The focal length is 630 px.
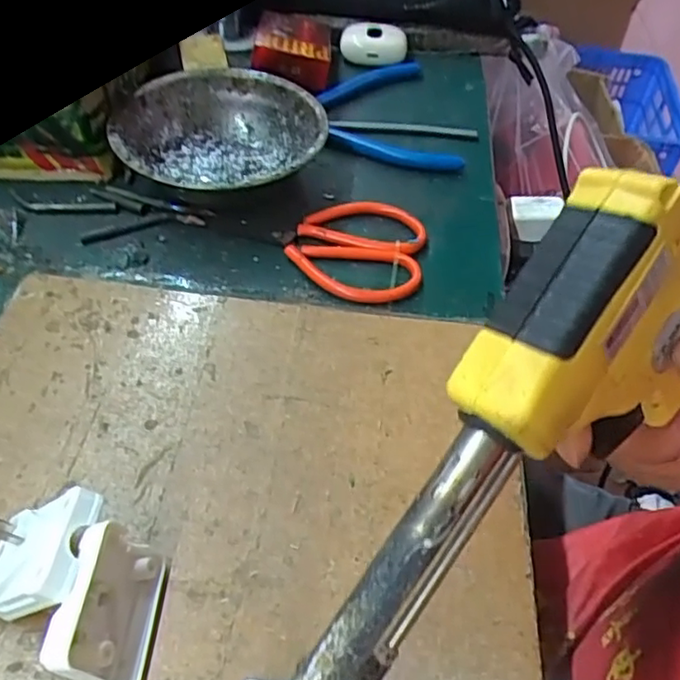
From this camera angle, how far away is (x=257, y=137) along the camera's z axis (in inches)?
16.96

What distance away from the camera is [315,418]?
0.29m

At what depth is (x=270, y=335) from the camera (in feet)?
1.06

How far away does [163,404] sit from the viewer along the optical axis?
292 millimetres

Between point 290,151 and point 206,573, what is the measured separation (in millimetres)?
276

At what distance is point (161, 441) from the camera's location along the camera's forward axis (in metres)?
0.28

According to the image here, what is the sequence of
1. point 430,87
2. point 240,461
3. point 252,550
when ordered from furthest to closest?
point 430,87 > point 240,461 > point 252,550

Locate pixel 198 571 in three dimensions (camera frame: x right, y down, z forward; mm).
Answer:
(-55, 90, 244)

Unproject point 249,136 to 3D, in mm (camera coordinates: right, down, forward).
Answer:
(-62, -139, 432)

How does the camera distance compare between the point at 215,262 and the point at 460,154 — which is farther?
the point at 460,154

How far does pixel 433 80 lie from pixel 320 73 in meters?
0.10

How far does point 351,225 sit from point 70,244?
16.3 centimetres

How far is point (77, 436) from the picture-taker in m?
0.28

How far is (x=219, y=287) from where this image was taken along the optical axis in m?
0.34

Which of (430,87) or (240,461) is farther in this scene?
(430,87)

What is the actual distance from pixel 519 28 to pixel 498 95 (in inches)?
2.57

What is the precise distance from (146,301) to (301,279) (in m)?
0.08

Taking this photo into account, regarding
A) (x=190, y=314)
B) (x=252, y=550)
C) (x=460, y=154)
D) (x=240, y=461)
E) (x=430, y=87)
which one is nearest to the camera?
(x=252, y=550)

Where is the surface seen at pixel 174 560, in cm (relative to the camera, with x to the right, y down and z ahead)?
(-6.5, 8.6, 24.7)

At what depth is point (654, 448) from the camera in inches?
8.67

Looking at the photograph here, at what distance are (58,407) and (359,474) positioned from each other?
0.14 metres

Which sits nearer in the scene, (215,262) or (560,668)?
(560,668)

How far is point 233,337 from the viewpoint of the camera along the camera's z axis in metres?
0.32
